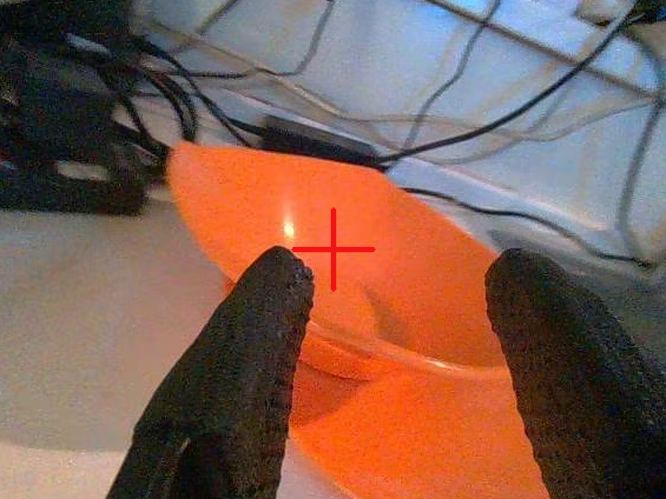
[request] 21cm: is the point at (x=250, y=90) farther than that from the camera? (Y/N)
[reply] Y
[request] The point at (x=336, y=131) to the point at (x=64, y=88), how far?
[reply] 33.0cm
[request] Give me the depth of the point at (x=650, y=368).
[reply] 6.2cm
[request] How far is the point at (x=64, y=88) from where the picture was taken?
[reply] 25.8cm
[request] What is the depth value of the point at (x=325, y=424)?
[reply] 20.2cm
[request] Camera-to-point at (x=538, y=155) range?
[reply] 57.0cm
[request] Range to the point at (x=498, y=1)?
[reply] 48.5cm
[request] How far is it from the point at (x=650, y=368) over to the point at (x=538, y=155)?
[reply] 56.5cm
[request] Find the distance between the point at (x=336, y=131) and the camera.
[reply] 54.9cm
